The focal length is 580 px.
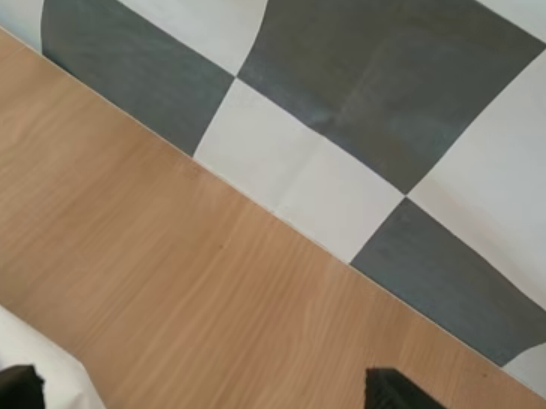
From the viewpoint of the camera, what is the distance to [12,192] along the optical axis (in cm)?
39.3

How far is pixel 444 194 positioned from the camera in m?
0.412

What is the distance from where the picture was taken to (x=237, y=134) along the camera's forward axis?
46.0 cm

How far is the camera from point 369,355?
0.433 m

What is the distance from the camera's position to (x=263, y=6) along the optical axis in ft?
1.290

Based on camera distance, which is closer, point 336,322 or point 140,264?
point 140,264

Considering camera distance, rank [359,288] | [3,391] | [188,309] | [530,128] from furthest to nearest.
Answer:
[359,288]
[188,309]
[530,128]
[3,391]

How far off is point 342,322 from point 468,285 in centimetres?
10.2

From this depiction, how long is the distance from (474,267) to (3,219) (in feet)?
1.099

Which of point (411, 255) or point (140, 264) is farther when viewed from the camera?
point (411, 255)

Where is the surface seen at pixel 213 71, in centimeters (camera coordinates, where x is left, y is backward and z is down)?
(4.5, -44.1, -10.0)

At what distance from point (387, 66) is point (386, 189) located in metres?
0.100

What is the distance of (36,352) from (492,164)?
0.967ft

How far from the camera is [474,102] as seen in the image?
1.184 ft

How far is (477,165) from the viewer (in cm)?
38.6

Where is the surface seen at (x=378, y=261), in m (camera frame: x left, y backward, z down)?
(-0.086, -0.474, 0.047)

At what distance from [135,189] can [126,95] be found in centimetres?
8.6

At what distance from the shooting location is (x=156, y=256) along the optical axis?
40.9 centimetres

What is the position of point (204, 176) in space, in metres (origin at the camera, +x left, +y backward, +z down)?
(0.055, -0.474, -0.023)

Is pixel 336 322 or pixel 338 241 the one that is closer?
pixel 336 322

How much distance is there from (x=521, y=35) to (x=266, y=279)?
23.6 cm

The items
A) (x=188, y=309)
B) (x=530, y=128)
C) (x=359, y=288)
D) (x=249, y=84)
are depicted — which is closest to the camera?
(x=530, y=128)

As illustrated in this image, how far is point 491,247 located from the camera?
1.373ft
